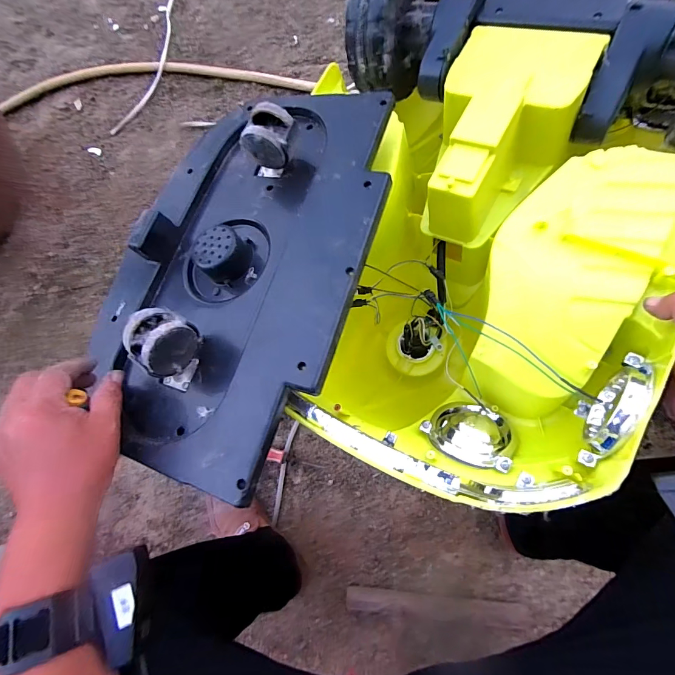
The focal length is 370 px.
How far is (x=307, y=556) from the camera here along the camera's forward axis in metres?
0.72

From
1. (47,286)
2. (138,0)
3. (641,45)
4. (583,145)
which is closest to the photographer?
(641,45)

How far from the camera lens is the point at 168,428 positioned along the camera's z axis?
1.171 feet

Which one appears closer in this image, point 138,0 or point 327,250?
point 327,250

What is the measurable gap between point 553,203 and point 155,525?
865mm

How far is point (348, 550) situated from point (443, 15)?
84.7cm

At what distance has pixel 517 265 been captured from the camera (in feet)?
1.15

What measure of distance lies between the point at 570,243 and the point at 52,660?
50.6cm

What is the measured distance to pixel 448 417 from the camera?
1.364 ft

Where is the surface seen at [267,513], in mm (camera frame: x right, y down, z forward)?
(-138, 349, 738)

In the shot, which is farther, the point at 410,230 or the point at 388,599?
the point at 388,599

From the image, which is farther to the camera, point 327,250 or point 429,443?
point 429,443

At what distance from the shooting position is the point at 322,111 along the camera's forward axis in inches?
16.59

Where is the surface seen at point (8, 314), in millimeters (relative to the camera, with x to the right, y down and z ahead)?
(-715, -50, 808)

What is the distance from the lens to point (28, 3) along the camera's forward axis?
0.92 metres

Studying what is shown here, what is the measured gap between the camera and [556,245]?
0.34 meters

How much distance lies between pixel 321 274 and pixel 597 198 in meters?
0.26

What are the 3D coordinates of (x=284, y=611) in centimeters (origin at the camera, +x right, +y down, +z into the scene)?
(-9.8, 51.2, 69.4)

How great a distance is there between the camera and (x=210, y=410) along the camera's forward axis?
0.35 metres

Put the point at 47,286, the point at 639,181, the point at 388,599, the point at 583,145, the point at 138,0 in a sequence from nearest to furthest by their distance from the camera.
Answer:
the point at 639,181 < the point at 583,145 < the point at 388,599 < the point at 47,286 < the point at 138,0

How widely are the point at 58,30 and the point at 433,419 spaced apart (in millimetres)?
1272

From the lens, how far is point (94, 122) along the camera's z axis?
0.88m

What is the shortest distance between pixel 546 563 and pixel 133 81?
1375 mm
